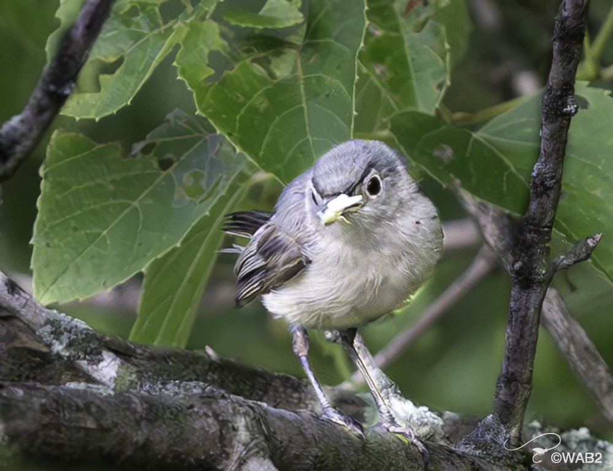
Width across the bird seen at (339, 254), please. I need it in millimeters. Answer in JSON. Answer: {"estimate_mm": 45}
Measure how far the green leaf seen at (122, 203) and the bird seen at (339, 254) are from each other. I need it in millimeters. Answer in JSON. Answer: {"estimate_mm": 54}
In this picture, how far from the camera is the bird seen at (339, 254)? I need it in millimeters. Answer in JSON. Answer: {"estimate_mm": 259}
